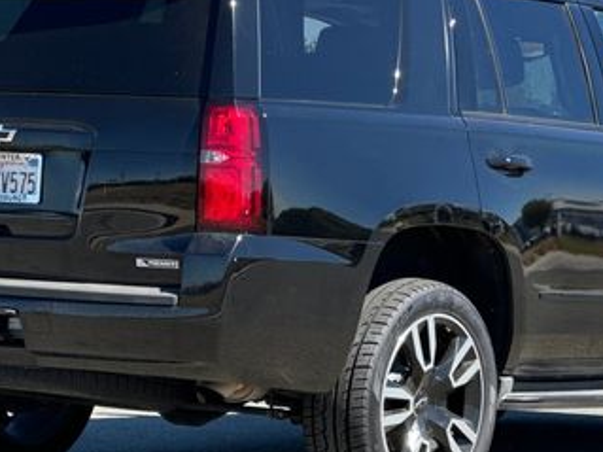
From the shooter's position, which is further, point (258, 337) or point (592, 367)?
point (592, 367)

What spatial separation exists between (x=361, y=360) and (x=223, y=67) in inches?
41.2

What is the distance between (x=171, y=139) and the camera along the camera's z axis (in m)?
7.16

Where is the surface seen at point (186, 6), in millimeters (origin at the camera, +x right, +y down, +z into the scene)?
(-371, -706, 7370)

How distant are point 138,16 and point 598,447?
3.73 m

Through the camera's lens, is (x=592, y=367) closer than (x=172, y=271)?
No

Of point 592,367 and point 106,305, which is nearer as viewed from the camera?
point 106,305

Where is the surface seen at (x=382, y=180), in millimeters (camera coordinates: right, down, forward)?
(263, -147, 7406)

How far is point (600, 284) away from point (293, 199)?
1675 millimetres

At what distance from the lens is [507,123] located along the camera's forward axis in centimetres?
803

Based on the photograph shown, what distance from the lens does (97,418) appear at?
10.8m

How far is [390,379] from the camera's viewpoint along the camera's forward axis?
760cm

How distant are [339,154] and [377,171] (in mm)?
164

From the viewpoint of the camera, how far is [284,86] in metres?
7.31

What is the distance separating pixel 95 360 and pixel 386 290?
1001mm

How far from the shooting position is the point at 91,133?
7284mm

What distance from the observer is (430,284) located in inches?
302

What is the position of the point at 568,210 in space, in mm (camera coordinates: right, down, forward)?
(954, -54, 8167)

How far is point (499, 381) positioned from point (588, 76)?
1.27 meters

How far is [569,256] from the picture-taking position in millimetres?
8182

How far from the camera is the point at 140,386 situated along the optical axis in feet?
24.2
